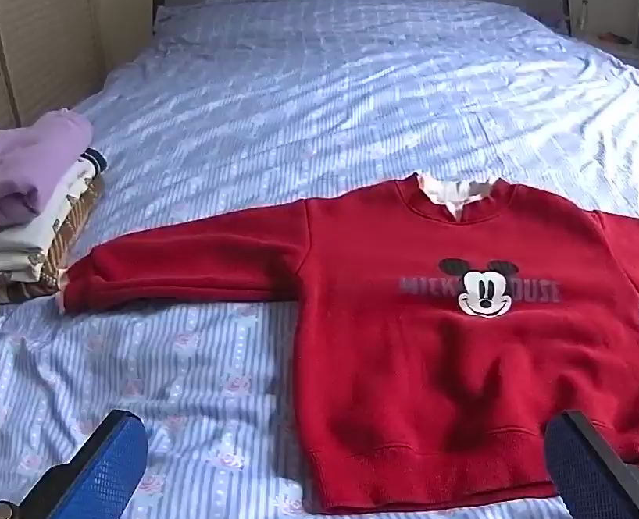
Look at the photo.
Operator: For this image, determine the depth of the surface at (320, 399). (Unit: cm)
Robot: The depth of the surface at (320, 399) is 37.2 centimetres.
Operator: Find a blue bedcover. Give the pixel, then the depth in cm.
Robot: (351, 91), 90.6 centimetres
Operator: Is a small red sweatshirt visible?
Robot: yep
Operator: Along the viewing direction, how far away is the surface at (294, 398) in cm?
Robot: From where the picture was taken, the surface at (294, 398) is about 37.0 centimetres away.
